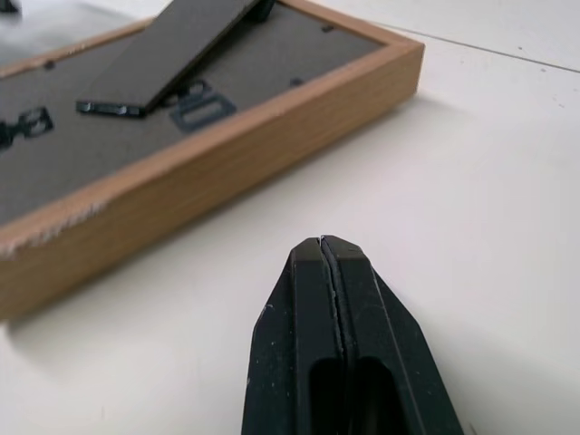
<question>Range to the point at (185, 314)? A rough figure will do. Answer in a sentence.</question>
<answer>The camera is 10 cm from the point at (185, 314).</answer>
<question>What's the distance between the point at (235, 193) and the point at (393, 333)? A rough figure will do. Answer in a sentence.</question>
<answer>The distance is about 8 cm.</answer>
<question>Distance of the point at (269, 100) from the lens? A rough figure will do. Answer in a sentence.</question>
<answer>It's about 13 cm away.</answer>
